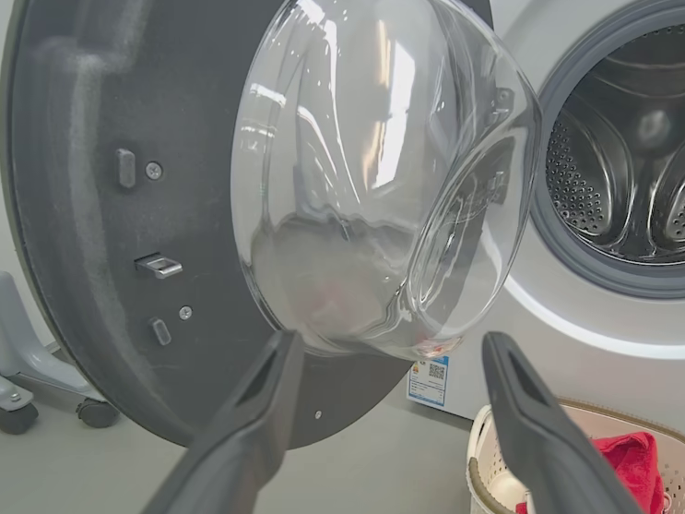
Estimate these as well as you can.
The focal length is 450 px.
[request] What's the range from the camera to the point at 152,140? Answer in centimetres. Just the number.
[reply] 20.5
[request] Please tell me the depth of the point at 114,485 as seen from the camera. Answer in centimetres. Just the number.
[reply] 57.1
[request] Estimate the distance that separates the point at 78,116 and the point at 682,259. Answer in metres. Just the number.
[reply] 0.585
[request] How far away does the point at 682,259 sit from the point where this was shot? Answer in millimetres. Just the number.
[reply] 485
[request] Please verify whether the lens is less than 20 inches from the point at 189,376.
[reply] yes
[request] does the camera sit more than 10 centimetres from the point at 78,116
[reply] yes
